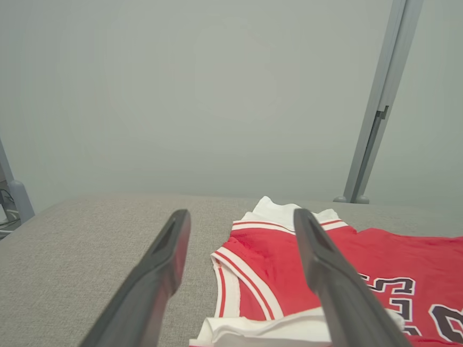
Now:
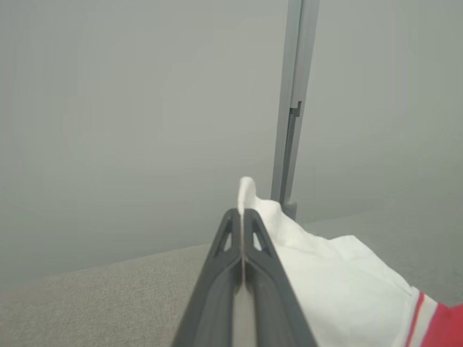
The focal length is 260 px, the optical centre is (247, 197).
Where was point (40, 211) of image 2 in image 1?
[173, 163]
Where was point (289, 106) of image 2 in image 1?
[376, 109]
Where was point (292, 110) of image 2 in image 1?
[378, 113]
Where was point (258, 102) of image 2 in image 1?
[348, 103]
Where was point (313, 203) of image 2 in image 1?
[385, 203]
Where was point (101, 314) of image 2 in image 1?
[218, 212]
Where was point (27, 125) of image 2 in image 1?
[180, 102]
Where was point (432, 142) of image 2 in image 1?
out of view
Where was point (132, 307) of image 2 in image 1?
[235, 213]
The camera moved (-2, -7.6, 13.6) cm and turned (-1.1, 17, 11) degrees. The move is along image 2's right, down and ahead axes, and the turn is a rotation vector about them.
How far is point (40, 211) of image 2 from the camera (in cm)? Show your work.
Match in image 1: (173, 163)
Lens distortion: too large to triangulate
Depth by eye ~ 49.5 cm
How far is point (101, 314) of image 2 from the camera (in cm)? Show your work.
Match in image 1: (218, 212)
Lens distortion: small
Corrected for the turn = (218, 212) rotated by (1.1, -17, -11) degrees = (139, 221)
Shift in y = 221 - 314 = -93 px
Pixels from centre = 221 - 197 = 24 px
Depth = (focal length * move down - pixels from centre * move ahead) / shift = (260 * (-7.6) - 24 * 13.6) / (-93) = (-1976 - 326.4) / (-93) = -2302.4 / (-93) = 24.8 cm
